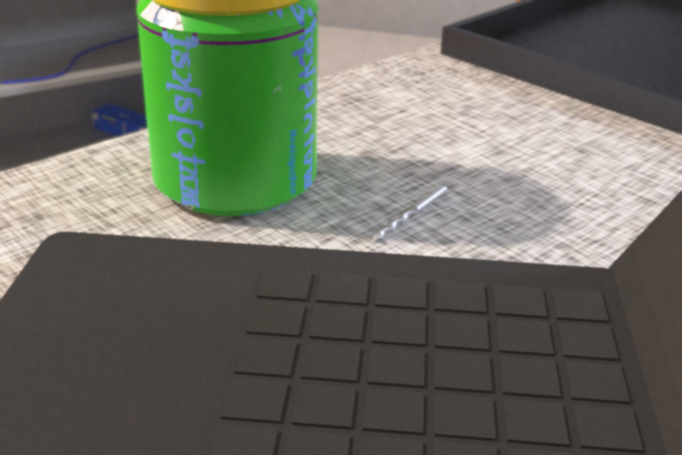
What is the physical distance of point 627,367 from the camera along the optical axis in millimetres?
271

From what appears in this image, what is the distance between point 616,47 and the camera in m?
0.539

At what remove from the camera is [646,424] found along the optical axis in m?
0.250

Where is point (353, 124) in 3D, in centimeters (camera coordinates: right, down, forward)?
(0.6, -5.0, 44.5)

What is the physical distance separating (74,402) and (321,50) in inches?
118.49

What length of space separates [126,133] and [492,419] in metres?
1.557

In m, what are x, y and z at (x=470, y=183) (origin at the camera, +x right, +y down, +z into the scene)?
(0.055, -0.019, 0.395)

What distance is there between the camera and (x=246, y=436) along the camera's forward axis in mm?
242

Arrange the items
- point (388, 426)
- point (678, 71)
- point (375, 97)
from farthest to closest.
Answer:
point (678, 71)
point (375, 97)
point (388, 426)

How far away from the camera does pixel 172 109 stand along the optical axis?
0.343m

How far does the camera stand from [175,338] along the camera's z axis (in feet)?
0.913

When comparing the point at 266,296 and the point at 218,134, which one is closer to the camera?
the point at 266,296

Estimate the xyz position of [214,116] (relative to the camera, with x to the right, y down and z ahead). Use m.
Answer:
(-0.046, -0.041, 0.338)

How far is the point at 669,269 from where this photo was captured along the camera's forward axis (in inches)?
11.17

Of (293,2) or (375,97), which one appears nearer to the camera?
(293,2)

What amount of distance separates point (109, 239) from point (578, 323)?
6.36 inches

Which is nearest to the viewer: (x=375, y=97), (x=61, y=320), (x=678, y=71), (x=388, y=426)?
(x=388, y=426)

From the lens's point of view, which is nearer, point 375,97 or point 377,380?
point 377,380

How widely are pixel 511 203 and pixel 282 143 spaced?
0.325ft

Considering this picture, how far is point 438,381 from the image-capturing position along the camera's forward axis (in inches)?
10.33

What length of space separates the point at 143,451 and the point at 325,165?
0.194 meters

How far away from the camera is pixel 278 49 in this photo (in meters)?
0.332

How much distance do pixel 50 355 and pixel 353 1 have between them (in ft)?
10.454
